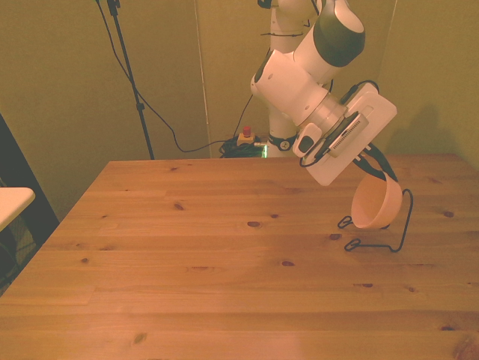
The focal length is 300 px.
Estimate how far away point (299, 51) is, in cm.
57.6
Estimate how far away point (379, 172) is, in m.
0.583
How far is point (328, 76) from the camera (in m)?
0.571
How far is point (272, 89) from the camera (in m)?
0.544
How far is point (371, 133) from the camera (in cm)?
56.0
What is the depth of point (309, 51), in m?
0.549
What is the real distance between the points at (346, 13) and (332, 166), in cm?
27.1
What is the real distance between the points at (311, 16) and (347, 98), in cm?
27.0
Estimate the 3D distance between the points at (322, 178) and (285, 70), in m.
0.217
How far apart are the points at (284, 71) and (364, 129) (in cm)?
18.5
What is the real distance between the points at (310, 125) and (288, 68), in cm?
11.0
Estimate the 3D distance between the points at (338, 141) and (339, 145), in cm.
0.7
